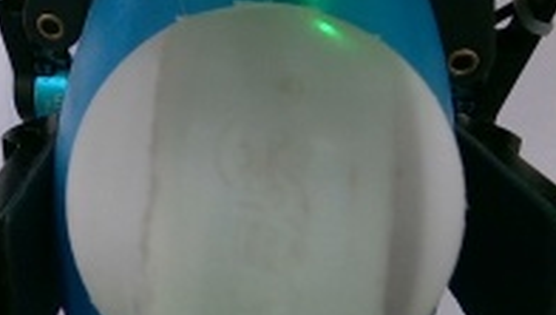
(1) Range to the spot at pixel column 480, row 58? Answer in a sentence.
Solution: The spot at pixel column 480, row 58 appears at a camera distance of 12.6cm.
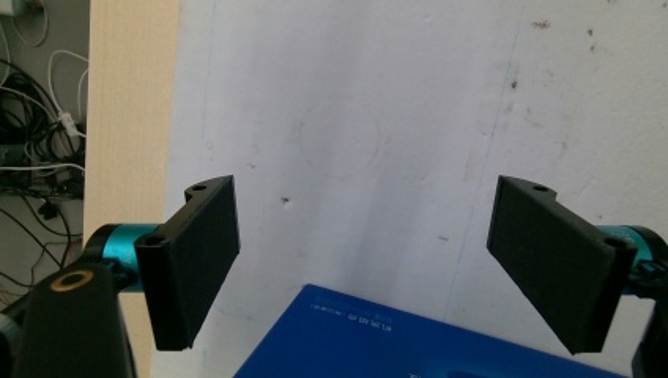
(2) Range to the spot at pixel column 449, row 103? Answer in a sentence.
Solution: The spot at pixel column 449, row 103 appears at a camera distance of 19.2cm.
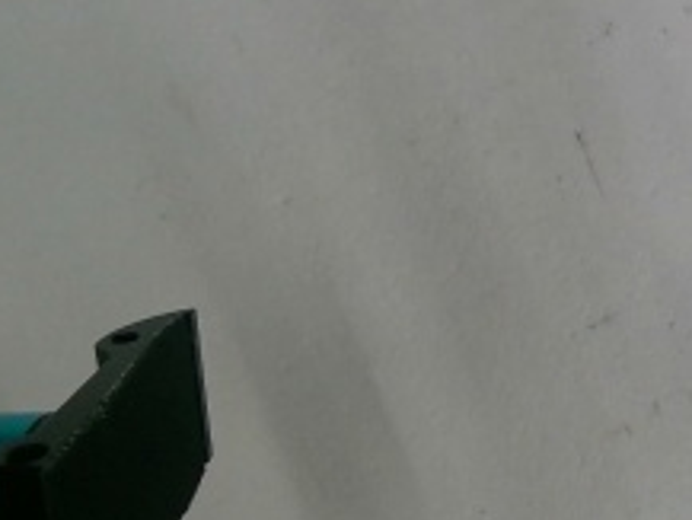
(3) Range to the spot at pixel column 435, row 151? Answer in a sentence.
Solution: The spot at pixel column 435, row 151 appears at a camera distance of 16.3cm.
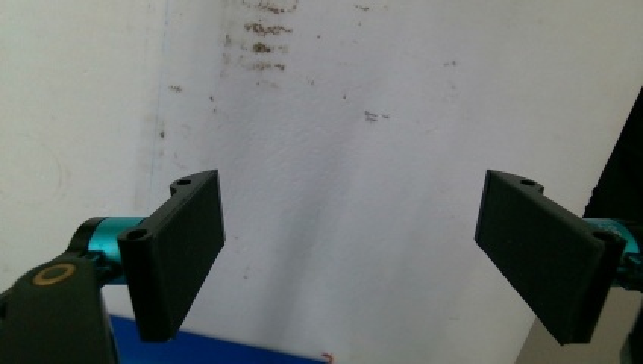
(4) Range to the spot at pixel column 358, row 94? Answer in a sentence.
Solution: The spot at pixel column 358, row 94 appears at a camera distance of 20.9cm.
